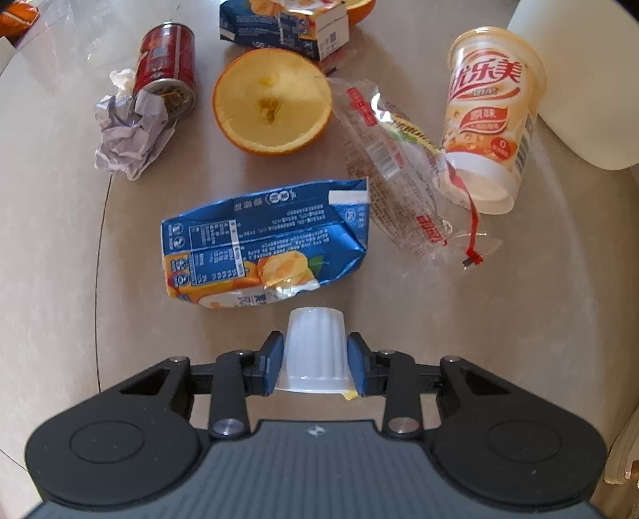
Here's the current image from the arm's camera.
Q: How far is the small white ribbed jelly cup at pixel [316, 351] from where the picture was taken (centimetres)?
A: Close to 12.0 centimetres.
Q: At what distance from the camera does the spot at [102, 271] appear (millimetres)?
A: Estimated at 157 millimetres.
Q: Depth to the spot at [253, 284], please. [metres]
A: I'd say 0.134 metres.
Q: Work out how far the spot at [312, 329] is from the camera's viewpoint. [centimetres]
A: Roughly 12.8 centimetres.
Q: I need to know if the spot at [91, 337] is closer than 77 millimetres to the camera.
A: no
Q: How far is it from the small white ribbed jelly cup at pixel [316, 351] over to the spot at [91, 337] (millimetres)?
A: They're about 153 millimetres apart.
